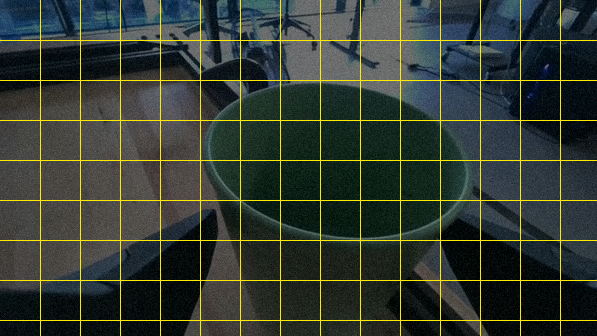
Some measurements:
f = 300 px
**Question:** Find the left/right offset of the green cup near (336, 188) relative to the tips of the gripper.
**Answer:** right: 0.4 cm

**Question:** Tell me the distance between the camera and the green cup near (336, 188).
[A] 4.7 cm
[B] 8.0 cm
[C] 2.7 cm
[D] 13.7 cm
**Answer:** D

